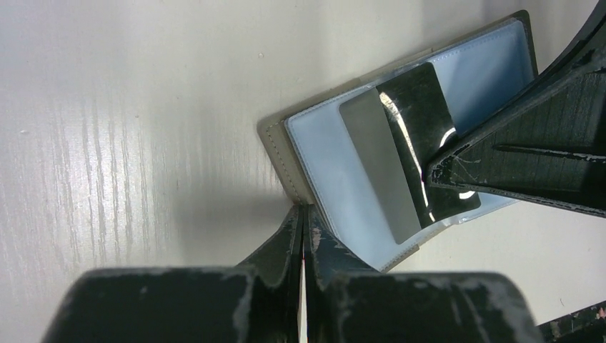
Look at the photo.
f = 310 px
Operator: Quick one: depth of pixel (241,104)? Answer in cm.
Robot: About 13.6 cm.
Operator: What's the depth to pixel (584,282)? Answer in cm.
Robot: About 25.8 cm.
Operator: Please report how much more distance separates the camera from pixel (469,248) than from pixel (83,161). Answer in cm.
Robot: About 8.5 cm.
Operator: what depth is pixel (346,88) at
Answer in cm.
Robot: About 15.5 cm.
